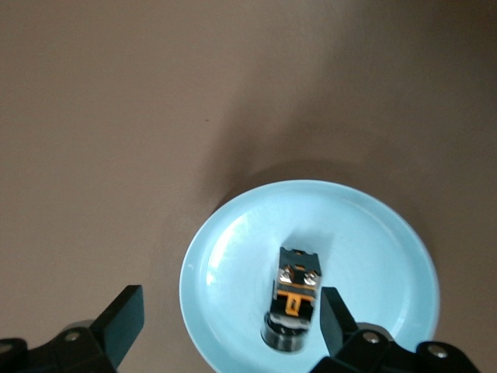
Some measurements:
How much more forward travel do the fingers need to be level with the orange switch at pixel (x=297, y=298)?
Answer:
around 0.036 meters
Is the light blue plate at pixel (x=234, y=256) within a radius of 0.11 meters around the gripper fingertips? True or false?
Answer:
true
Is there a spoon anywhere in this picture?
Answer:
No, there is no spoon in view.
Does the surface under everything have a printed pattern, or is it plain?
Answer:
It looks plain and brownish, with no printed pattern.
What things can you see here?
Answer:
A plate, a small electrical-looking part, gripper fingers and a plain surface.
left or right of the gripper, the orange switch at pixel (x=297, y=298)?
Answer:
right
